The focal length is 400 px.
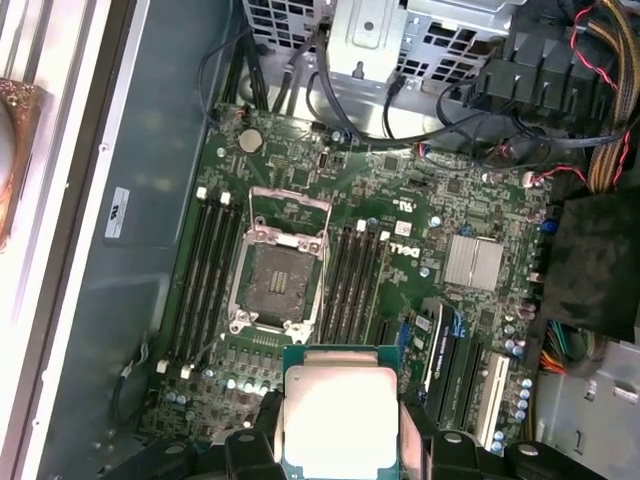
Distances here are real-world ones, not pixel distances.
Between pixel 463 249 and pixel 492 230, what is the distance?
3.3cm

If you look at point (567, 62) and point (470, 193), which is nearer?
point (567, 62)

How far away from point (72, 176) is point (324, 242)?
196mm

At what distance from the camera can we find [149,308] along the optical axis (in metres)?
0.323

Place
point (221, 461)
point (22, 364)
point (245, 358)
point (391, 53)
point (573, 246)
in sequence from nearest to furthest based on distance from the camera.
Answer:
1. point (221, 461)
2. point (22, 364)
3. point (391, 53)
4. point (573, 246)
5. point (245, 358)

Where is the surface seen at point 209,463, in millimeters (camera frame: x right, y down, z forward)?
(-28, 57, 102)

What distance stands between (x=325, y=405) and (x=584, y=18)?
30.0cm

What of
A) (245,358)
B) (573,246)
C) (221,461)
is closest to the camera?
(221,461)

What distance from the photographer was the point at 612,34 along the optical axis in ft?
0.870

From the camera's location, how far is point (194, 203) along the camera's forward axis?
341 millimetres

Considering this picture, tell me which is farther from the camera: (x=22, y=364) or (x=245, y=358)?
(x=245, y=358)

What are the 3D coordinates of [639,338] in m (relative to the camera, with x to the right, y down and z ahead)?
(0.185, 0.054, 0.226)

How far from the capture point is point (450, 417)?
0.337 meters

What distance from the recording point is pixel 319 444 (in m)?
0.149

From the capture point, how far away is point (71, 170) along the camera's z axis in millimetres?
192

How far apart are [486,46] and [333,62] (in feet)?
0.382

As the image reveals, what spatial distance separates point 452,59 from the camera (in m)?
0.315

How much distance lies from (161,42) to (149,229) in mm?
123

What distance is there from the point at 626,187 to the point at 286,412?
0.912 feet

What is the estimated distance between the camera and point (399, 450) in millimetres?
149

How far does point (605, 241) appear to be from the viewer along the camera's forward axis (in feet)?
0.862

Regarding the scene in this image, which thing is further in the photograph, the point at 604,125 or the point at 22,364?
the point at 604,125

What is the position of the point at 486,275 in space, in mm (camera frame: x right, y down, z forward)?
(143, 26, 337)
